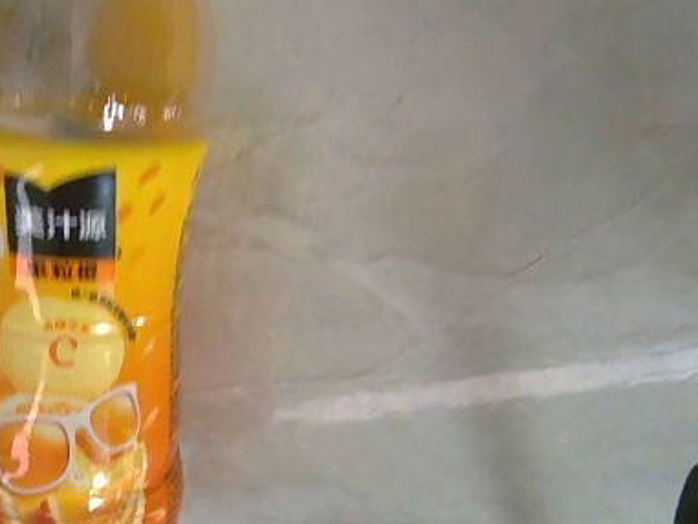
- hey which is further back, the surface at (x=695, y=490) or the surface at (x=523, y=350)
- The surface at (x=523, y=350) sits farther back.
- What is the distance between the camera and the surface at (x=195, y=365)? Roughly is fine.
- That's 21 centimeters.
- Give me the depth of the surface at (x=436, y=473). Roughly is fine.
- Its depth is about 19 centimeters.
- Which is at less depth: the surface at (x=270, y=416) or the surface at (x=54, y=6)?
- The closer one is the surface at (x=54, y=6).
